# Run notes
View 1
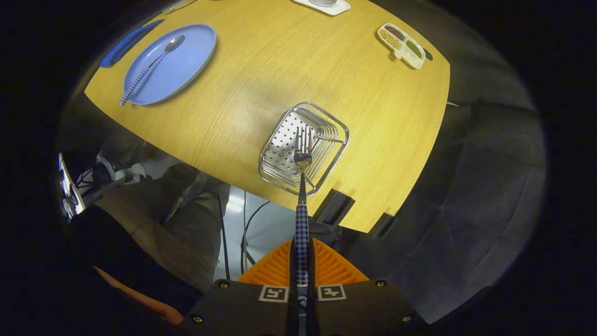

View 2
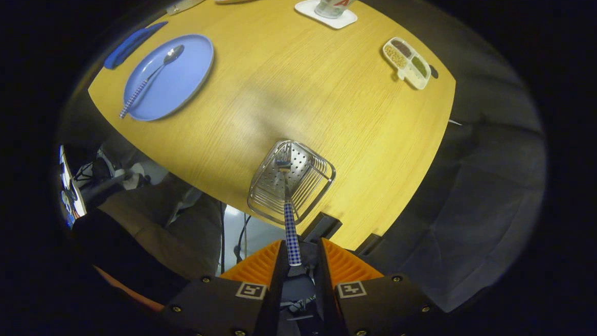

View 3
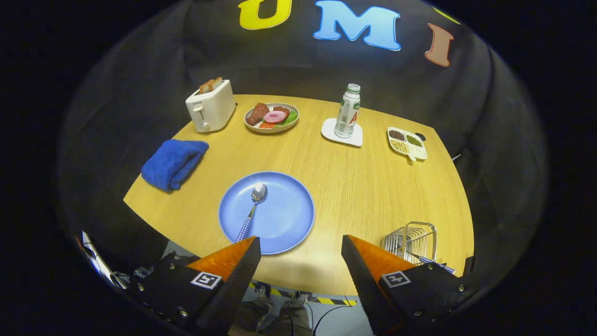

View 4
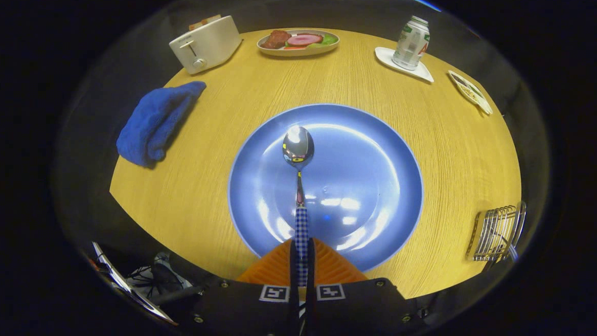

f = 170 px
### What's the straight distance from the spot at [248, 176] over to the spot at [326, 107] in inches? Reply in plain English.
The straight-line distance between the spot at [248, 176] and the spot at [326, 107] is 5.2 inches.

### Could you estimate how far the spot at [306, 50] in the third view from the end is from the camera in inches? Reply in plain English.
The distance between the lens and the spot at [306, 50] in the third view from the end is 9.4 inches.

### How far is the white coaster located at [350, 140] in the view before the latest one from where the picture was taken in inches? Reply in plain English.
The range from the camera to the white coaster located at [350, 140] in the view before the latest one is 20.3 inches.

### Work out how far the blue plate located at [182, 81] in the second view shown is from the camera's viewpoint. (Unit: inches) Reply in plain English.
The estimated depth of the blue plate located at [182, 81] in the second view shown from the camera is 8.1 inches.

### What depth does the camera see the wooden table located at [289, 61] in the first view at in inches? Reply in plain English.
In camera coordinates, the wooden table located at [289, 61] in the first view has a depth of 9.1 inches.

